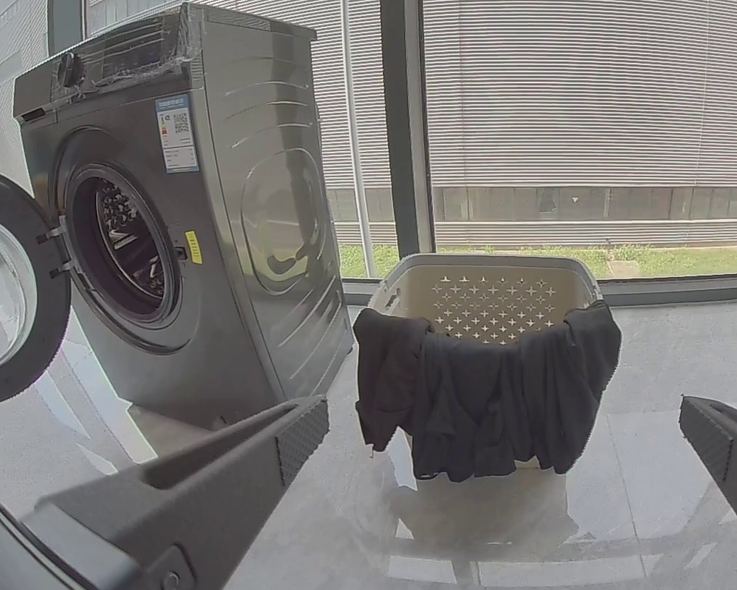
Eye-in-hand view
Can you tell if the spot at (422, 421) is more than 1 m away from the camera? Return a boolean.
False

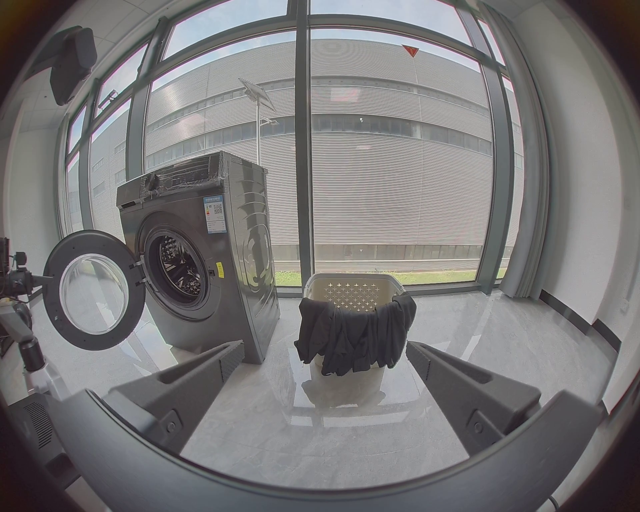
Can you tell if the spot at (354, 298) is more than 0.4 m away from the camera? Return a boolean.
True

